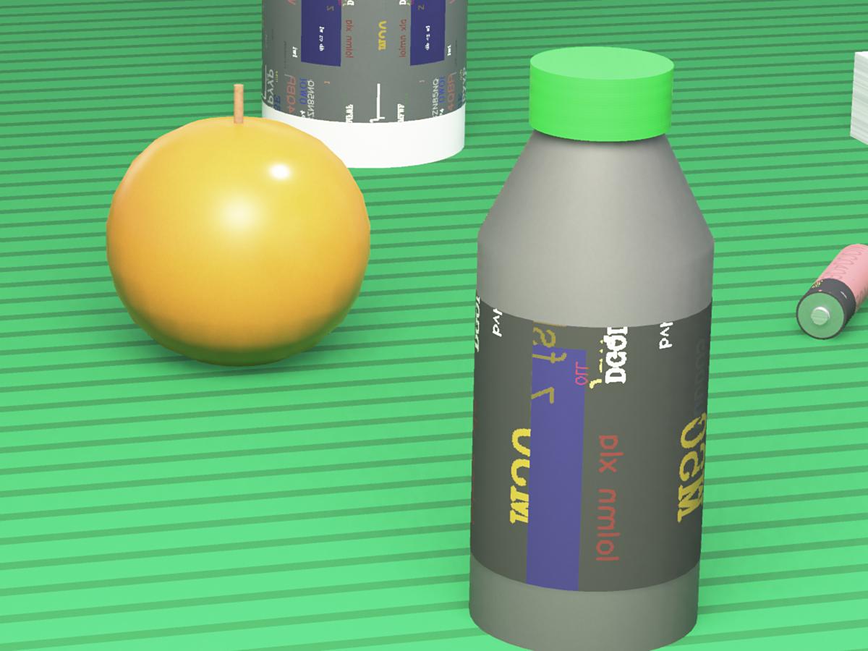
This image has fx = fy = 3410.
**Question:** whats closer to the camera the battery at pixel (835, 294) or the bottle at pixel (591, 369)
Return JSON.
**Answer:** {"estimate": "bottle"}

**Question:** whats closer to the camera point (464, 467) or point (864, 4)
Return JSON.
**Answer:** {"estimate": "point (464, 467)"}

**Question:** whats closer to the camera point (618, 226) or point (50, 147)
Return JSON.
**Answer:** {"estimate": "point (618, 226)"}

